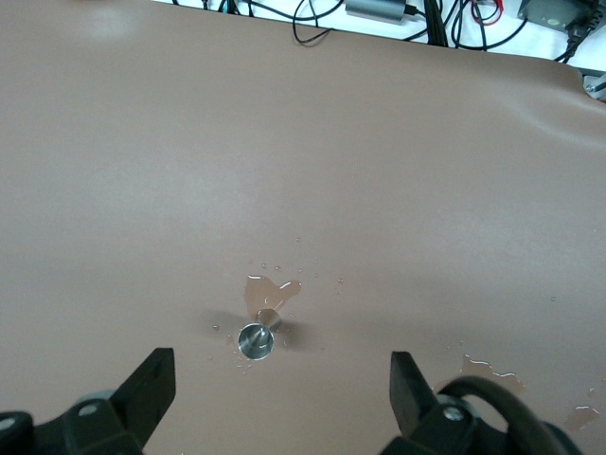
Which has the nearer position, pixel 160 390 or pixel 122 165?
pixel 160 390

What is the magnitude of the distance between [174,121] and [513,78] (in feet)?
1.84

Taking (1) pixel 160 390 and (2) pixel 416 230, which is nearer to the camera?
(1) pixel 160 390

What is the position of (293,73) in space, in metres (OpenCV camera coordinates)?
(-0.021, -0.259, 0.600)

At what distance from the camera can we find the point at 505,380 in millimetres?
590

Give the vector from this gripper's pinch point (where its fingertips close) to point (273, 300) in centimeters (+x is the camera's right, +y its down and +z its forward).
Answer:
(-4.3, 5.0, 43.4)

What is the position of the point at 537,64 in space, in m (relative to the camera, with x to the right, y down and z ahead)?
(0.376, -0.270, 0.590)

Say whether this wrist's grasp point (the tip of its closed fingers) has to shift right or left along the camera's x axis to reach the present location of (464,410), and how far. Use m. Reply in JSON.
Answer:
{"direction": "right", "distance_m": 0.056}

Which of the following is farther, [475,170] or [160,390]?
[475,170]

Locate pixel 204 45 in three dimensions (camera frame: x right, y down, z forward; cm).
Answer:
(-16.7, -30.7, 60.4)

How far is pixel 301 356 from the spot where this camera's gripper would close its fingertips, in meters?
0.46

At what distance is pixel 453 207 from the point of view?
593mm

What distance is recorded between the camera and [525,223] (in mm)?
591

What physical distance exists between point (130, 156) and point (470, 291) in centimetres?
59.9

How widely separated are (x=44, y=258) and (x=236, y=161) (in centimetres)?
36.1

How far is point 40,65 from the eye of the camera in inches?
23.99

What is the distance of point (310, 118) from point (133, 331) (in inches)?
17.94

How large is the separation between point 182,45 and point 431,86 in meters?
0.42

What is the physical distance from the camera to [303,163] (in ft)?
1.97

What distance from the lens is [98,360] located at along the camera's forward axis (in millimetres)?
605

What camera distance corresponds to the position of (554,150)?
23.25 inches

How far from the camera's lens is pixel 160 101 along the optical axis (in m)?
0.60

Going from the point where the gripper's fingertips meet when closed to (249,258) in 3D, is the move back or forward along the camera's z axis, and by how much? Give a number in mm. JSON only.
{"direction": "forward", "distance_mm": 435}

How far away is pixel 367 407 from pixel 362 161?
39.9cm

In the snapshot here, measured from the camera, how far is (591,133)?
588 millimetres
